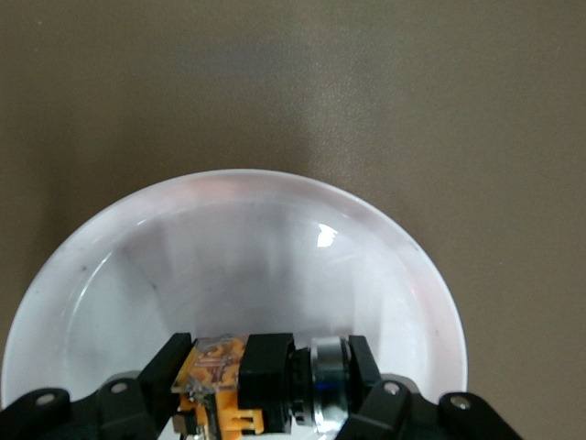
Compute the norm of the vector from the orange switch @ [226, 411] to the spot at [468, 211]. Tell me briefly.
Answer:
Around 128 millimetres.
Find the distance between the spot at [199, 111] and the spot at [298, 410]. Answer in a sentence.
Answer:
I'd say 117 millimetres.
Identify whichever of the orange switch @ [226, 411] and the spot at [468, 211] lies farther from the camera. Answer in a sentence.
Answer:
The spot at [468, 211] is the more distant one.
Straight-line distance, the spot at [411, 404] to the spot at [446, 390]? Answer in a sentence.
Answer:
They're about 61 millimetres apart.
